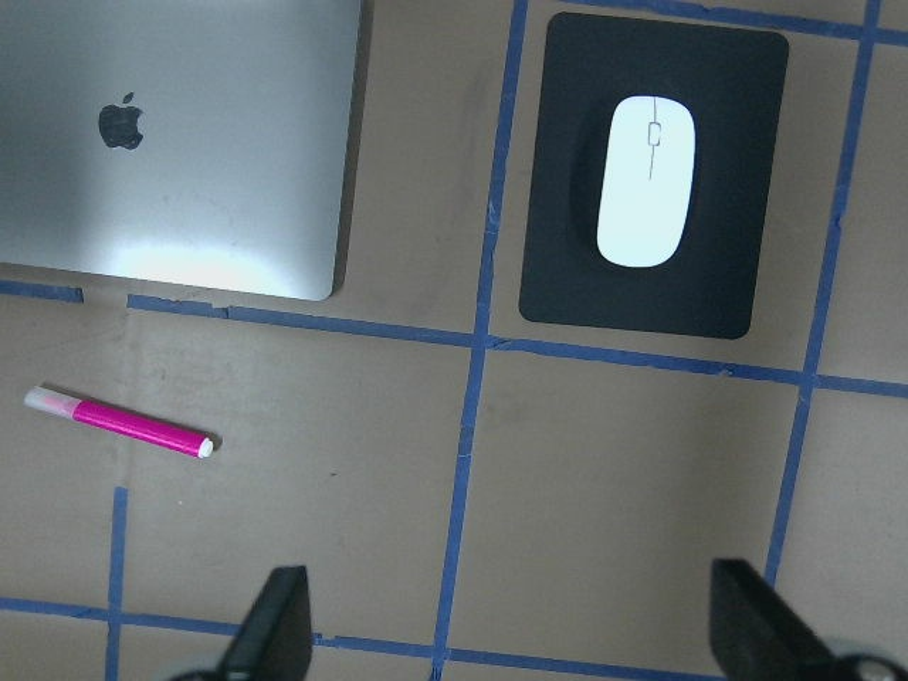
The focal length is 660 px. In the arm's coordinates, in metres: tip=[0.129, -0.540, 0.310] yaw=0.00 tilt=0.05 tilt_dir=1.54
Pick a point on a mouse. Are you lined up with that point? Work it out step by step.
Mouse: at (644, 199)
Spot straight below the gripper: (474, 395)
Error right in the image: about 0.114 m
Error up in the image: about 0.132 m
Image right, in the arm's axes = (cos(yaw), sin(yaw)) = (cos(0.00), sin(0.00)) = (1.000, 0.000)
Image up, in the arm's axes = (-sin(yaw), cos(yaw)) = (0.000, 1.000)
Move = error right * image right + error up * image up = 0.114 * (1.000, 0.000) + 0.132 * (0.000, 1.000) = (0.114, 0.132) m
Goal = tip + move = (0.129, -0.540) + (0.114, 0.132) = (0.243, -0.408) m
Length of the move = sqrt(0.114^2 + 0.132^2) = 0.174 m
Lined up (within 0.02 m)? 0.174 >= 0.02, so no
